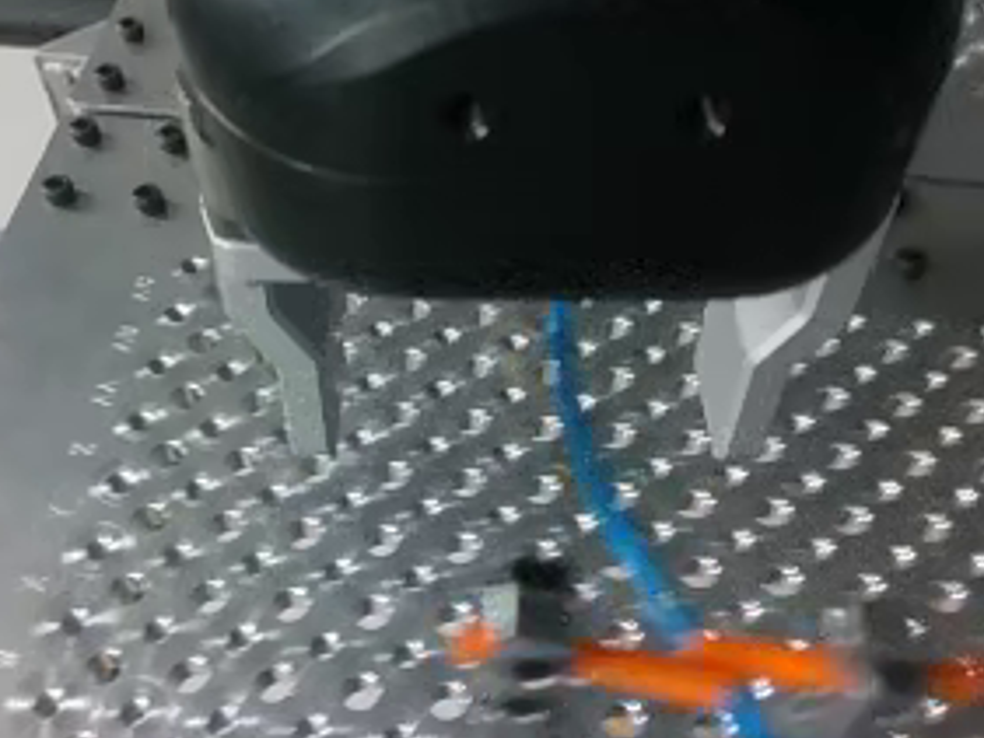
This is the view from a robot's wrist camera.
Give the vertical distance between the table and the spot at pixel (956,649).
Relative to the table, the height of the spot at pixel (956,649) is 0 millimeters.
